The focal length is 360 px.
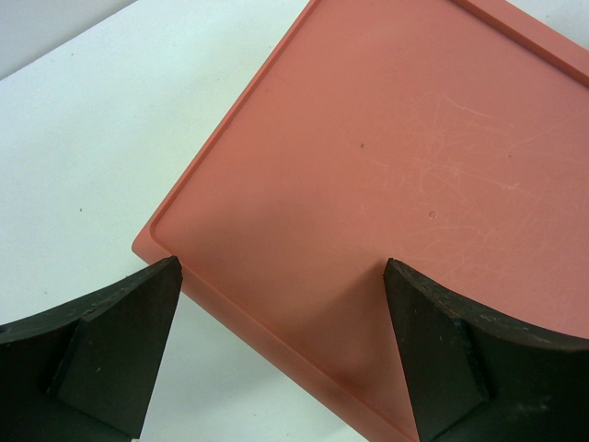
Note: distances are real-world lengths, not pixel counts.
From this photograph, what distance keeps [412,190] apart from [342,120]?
1.70 inches

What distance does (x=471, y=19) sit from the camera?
0.156 metres

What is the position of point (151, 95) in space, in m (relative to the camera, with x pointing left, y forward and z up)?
(0.130, 0.318, 0.112)

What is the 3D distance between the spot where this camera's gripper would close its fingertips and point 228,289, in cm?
2.7

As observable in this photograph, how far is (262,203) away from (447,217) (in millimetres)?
80

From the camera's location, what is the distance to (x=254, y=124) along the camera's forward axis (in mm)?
162

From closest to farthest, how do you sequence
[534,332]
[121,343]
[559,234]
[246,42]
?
[534,332] → [121,343] → [559,234] → [246,42]

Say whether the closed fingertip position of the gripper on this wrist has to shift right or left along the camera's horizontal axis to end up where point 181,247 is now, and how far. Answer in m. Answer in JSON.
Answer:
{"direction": "left", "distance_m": 0.045}

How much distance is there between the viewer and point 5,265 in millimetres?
322

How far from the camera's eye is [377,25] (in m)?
0.159

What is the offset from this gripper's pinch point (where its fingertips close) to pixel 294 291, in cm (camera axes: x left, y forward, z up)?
(-0.5, 0.7, -1.2)

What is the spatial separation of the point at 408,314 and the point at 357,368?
0.046m

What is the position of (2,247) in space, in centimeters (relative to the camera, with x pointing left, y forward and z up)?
(26.8, 32.4, -2.3)

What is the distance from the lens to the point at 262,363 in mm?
296

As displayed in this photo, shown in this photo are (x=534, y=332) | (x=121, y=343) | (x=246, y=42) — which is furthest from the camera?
(x=246, y=42)

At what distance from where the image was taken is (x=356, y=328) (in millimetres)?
153

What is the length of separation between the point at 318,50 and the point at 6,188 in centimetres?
32.4

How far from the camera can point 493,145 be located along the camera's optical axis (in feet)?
0.499

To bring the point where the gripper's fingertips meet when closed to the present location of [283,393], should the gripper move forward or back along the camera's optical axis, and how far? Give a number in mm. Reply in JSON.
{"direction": "forward", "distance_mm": 145}

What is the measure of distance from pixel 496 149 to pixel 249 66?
22.7 cm

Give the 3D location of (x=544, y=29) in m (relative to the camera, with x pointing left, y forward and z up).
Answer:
(-0.105, 0.152, 0.081)

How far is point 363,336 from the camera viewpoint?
153 mm

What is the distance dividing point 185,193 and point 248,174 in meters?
0.030

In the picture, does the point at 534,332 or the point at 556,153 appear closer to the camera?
the point at 534,332

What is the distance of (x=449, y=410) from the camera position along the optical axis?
88 mm

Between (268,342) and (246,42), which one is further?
(246,42)

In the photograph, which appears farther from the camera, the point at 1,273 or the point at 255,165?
the point at 1,273
